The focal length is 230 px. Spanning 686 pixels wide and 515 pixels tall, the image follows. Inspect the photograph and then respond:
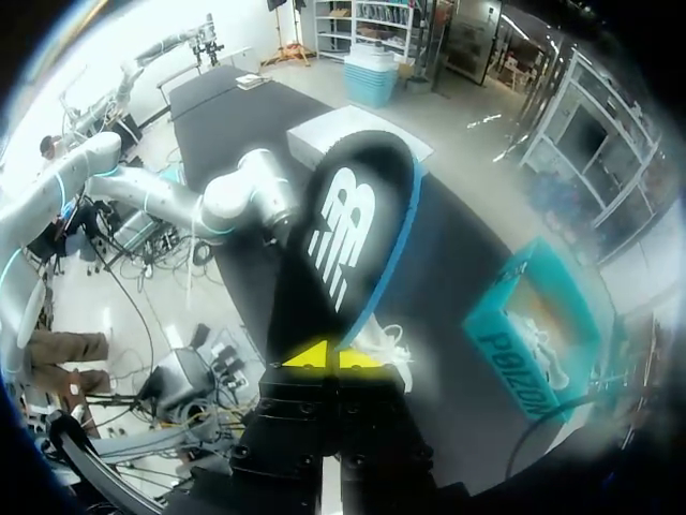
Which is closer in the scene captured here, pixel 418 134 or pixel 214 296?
pixel 214 296

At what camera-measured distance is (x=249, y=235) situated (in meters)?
0.58

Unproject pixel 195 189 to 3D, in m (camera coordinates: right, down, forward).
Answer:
(-0.504, -0.253, 0.671)

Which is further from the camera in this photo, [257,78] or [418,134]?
[418,134]

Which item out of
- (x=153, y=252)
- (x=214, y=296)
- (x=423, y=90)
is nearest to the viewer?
(x=214, y=296)

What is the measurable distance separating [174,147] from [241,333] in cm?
262.4

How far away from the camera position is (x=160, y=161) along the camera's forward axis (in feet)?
6.54

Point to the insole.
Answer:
(343, 246)

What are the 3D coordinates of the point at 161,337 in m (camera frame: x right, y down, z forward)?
(-1.202, 0.530, 1.144)

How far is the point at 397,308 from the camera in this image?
489mm

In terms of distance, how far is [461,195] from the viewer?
5.338ft

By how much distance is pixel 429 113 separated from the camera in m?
2.21

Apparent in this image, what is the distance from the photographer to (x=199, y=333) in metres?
1.17

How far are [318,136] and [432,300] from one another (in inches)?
21.52

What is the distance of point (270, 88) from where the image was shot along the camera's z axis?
3.340 feet

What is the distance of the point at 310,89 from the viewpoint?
2.48 metres

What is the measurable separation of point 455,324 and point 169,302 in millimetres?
1650

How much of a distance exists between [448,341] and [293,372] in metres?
0.48
